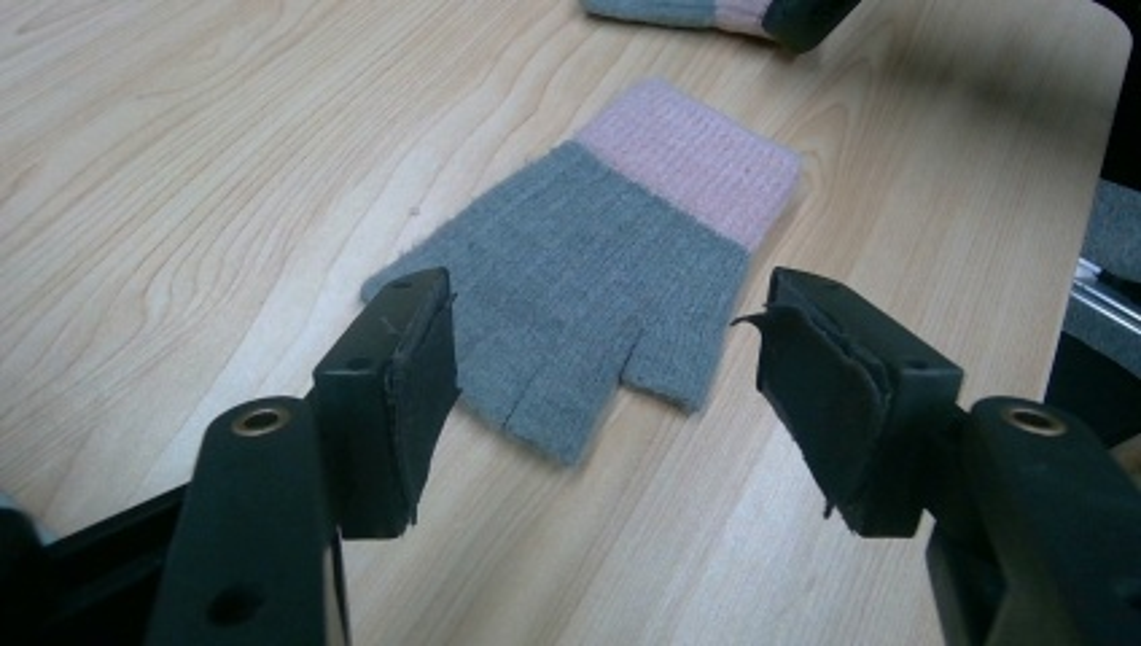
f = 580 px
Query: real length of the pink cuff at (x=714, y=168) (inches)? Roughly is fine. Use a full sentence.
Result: In the real world, the longest dimension of the pink cuff at (x=714, y=168) is about 3 in.
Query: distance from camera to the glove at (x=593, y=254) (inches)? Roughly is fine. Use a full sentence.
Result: The z-distance from the camera to the glove at (x=593, y=254) is 8 in.
